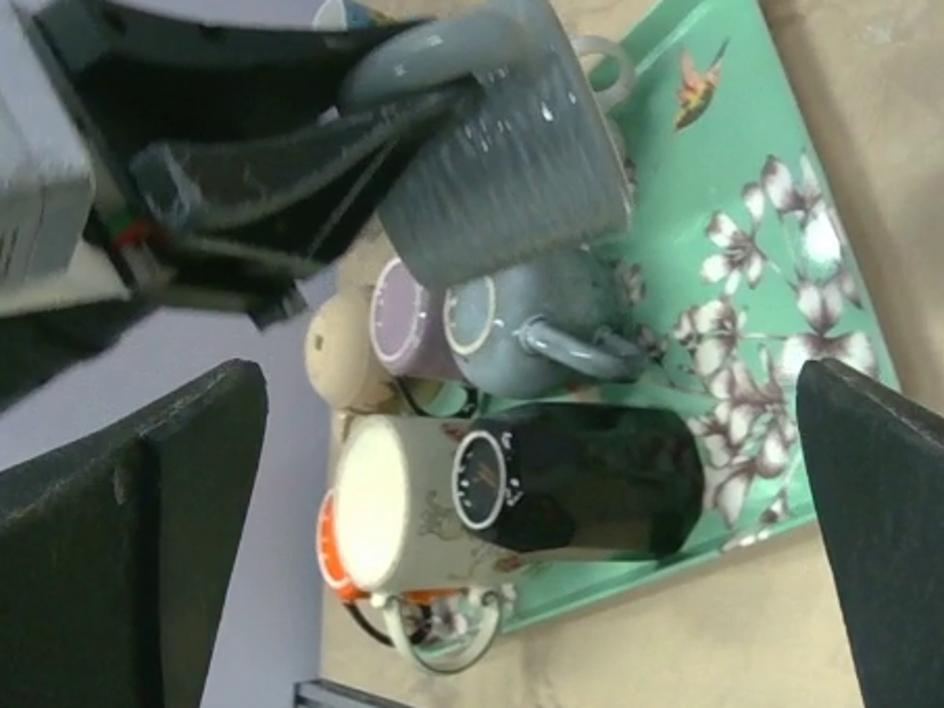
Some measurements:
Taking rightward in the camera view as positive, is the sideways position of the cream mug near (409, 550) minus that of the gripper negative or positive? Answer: Negative
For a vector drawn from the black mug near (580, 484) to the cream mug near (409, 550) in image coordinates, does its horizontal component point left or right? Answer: Left
